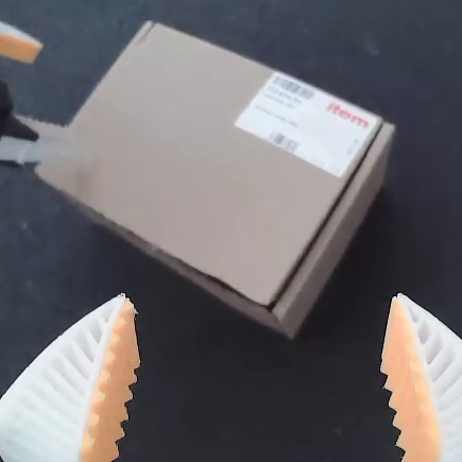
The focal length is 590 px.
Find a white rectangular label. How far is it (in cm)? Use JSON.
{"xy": [307, 122], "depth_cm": 31.7}
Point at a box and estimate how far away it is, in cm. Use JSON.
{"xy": [241, 174], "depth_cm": 31.0}
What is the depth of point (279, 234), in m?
0.296
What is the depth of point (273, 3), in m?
0.465
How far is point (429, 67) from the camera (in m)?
0.426
